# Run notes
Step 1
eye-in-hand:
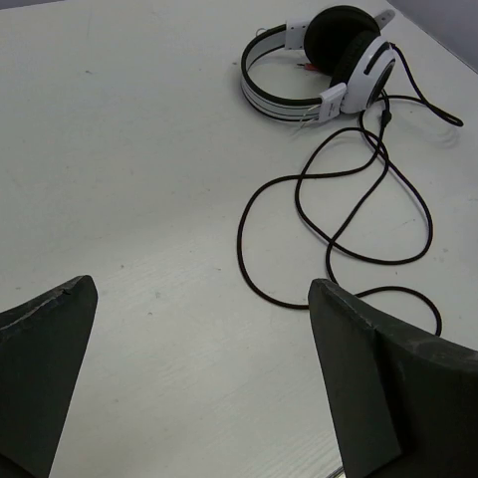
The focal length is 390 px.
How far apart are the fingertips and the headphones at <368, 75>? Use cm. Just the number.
43.3
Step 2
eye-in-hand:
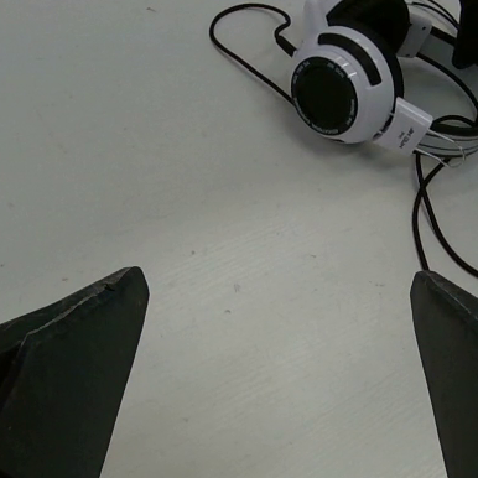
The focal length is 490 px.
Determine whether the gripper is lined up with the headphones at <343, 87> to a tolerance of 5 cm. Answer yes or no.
No.
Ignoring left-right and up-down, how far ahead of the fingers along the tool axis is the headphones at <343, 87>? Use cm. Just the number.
24.0
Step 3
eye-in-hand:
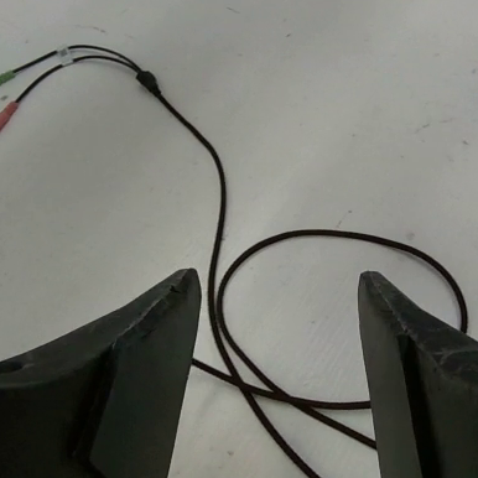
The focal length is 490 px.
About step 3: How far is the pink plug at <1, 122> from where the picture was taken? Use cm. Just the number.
41.7
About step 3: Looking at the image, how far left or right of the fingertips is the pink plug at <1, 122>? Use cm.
25.0 to the left
